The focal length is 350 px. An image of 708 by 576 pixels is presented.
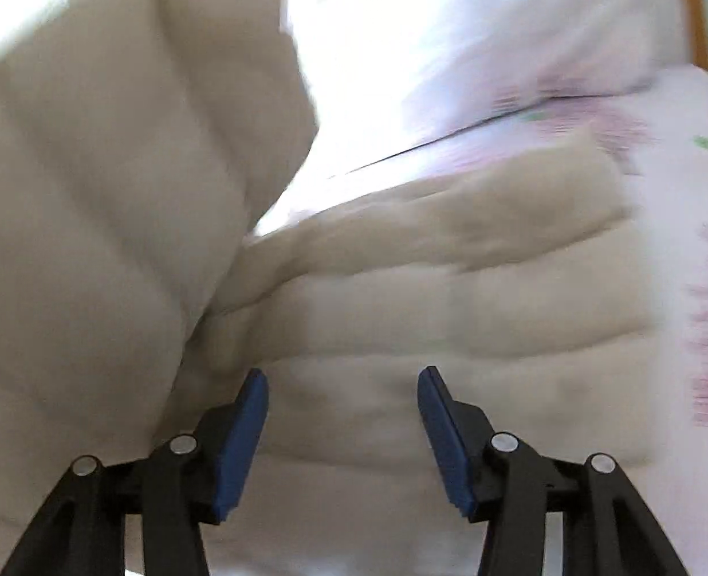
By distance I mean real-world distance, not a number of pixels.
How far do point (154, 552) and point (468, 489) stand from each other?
65 mm

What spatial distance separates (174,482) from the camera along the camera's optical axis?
5.9 cm

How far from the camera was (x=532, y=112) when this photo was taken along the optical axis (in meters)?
0.301

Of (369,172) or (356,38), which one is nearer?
(356,38)

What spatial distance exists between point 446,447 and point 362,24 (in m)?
0.321

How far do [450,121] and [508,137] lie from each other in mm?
61

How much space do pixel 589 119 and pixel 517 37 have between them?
118mm

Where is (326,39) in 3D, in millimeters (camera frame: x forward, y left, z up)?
(262, 23, 229)

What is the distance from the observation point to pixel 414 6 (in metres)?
0.225

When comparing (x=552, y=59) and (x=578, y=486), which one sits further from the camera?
(x=552, y=59)

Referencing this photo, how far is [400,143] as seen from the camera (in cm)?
31.6

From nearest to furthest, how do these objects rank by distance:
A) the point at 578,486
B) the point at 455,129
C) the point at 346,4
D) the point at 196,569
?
the point at 196,569 → the point at 578,486 → the point at 346,4 → the point at 455,129

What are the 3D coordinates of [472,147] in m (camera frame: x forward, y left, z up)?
(0.284, -0.108, 0.127)

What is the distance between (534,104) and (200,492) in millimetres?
417

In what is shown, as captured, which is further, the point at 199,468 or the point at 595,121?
the point at 595,121

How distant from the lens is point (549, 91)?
0.949 ft

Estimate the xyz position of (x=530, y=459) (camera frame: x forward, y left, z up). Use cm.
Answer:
(6.7, -4.2, -4.0)

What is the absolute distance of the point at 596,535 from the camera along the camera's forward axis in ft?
0.142

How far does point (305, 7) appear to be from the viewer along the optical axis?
0.231m

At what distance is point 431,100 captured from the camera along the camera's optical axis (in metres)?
0.305

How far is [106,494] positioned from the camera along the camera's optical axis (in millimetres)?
55

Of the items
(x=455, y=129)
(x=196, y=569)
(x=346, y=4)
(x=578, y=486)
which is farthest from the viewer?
(x=455, y=129)
